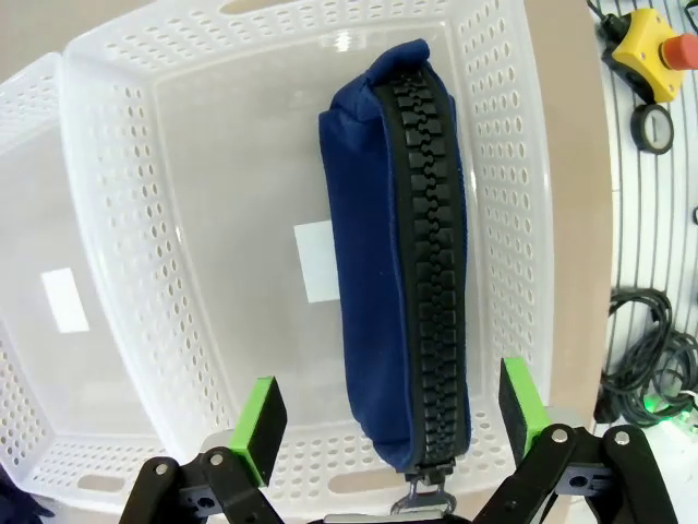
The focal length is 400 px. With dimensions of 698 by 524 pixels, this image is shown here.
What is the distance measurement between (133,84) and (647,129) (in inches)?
18.59

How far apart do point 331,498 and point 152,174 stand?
0.225 metres

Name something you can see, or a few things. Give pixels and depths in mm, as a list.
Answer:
- pouch (409, 251): 144 mm
- basket (143, 218): 200 mm

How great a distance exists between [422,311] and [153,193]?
168mm

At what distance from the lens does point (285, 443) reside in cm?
26.7

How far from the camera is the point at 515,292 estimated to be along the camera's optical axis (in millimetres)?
200

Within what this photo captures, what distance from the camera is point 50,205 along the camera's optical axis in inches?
8.89

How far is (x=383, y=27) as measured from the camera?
0.200 meters

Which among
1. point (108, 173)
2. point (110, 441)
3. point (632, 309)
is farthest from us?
point (632, 309)

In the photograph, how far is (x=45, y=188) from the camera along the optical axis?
8.73 inches

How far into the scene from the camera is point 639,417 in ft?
1.364

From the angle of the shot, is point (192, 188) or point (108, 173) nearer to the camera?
point (108, 173)

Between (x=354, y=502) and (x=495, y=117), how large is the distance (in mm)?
232

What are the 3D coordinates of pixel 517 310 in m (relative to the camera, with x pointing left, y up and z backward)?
(-0.091, -0.023, -0.203)

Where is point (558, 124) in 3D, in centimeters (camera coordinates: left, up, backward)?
(-13.4, 9.2, -21.9)

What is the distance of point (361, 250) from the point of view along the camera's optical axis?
20.2 centimetres

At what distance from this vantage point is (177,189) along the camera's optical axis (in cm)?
22.6

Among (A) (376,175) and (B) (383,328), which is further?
(B) (383,328)
